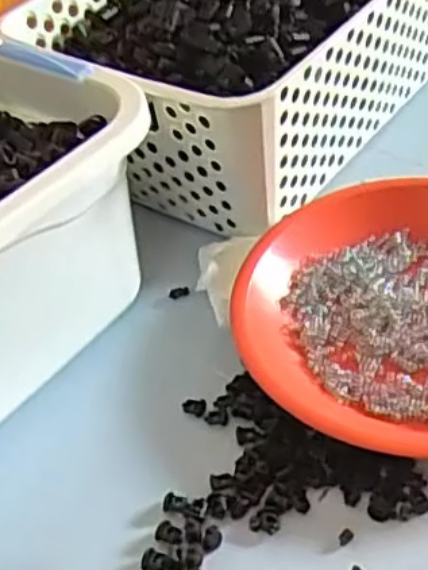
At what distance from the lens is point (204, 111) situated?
41.2cm

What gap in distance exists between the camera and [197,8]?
1.656 ft

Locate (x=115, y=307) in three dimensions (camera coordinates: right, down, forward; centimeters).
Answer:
(-5.5, 1.3, 44.6)

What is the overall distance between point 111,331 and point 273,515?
0.15 meters

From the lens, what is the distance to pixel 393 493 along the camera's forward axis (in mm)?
352

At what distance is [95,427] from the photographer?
15.90 inches

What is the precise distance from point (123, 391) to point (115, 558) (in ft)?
0.32

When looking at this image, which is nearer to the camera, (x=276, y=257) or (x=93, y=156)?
(x=93, y=156)

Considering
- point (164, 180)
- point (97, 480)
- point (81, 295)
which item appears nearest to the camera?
point (97, 480)

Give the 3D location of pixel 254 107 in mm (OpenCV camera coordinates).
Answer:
(21, -89, 401)

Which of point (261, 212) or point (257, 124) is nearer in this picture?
point (257, 124)

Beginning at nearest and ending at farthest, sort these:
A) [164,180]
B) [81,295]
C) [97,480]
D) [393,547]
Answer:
[393,547] < [97,480] < [81,295] < [164,180]

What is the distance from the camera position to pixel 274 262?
450 mm

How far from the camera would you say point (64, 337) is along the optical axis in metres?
0.42

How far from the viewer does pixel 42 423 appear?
1.333 feet

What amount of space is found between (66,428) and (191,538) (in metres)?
0.10

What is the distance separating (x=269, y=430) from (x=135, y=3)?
1.036 ft

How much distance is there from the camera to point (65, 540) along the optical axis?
0.35 meters

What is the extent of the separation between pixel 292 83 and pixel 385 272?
0.12m

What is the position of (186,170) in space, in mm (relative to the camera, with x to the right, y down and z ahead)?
(-15, -66, 464)

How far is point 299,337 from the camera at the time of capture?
1.394 ft

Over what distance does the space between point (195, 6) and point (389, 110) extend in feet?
0.48

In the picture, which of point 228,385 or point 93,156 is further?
point 228,385
